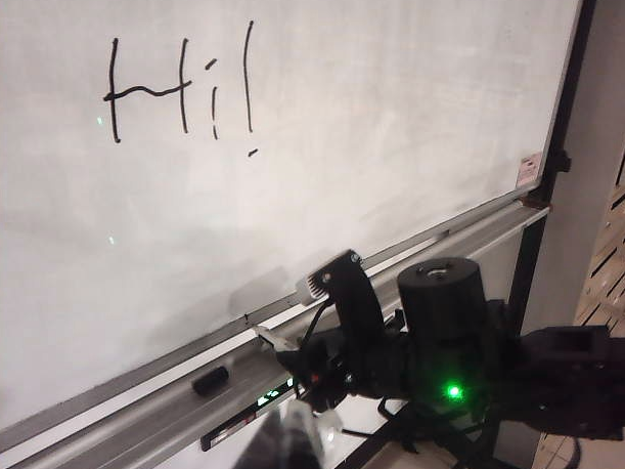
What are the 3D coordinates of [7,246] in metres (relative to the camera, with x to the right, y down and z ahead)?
(-0.203, 0.008, 0.317)

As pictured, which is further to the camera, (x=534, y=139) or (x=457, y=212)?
(x=534, y=139)

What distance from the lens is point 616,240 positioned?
4.084 feet

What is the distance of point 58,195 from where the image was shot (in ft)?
1.080

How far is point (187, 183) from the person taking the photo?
1.306ft

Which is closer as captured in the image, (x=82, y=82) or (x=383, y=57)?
(x=82, y=82)

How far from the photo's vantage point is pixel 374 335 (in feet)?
1.299

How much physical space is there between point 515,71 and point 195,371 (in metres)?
0.682

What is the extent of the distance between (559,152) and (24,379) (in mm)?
1075

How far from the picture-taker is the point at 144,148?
0.362m

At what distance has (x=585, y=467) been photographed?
1505 millimetres

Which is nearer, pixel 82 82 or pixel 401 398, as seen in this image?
pixel 82 82

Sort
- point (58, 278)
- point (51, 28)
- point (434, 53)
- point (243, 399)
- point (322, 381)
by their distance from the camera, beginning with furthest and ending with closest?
point (434, 53), point (243, 399), point (322, 381), point (58, 278), point (51, 28)

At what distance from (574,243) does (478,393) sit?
0.929 meters

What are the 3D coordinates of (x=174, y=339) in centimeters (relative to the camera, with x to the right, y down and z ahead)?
(-13.1, 9.9, 44.4)

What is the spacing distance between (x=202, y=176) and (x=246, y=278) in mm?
127

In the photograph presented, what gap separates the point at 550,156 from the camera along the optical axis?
104.9cm

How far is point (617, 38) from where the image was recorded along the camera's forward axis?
916 millimetres

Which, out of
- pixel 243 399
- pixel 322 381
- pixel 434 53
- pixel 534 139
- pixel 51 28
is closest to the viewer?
pixel 51 28

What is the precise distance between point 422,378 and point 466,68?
48.7 cm

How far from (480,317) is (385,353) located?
0.096 m

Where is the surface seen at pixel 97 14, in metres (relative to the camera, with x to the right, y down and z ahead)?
(-0.140, -0.143, 0.310)

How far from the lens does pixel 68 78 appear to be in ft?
1.016
